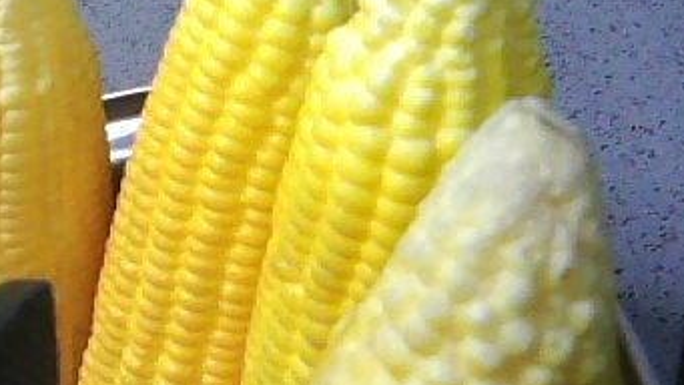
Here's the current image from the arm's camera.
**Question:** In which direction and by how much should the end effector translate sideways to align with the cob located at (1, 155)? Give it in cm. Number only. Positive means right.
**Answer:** -7.3

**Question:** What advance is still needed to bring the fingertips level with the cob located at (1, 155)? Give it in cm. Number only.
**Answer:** 8.1

